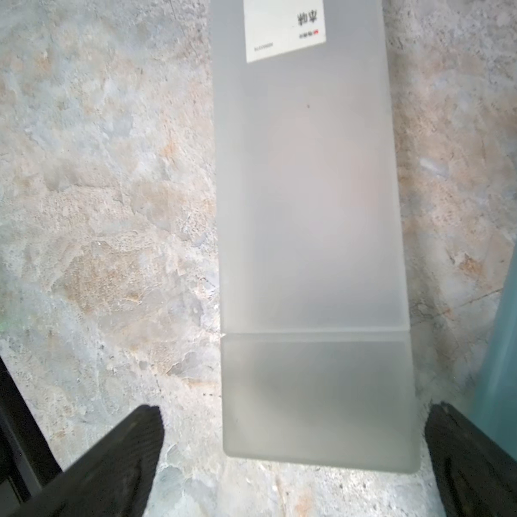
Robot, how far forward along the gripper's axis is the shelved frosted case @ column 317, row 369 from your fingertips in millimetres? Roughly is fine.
23 mm

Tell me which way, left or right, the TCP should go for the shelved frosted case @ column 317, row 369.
right

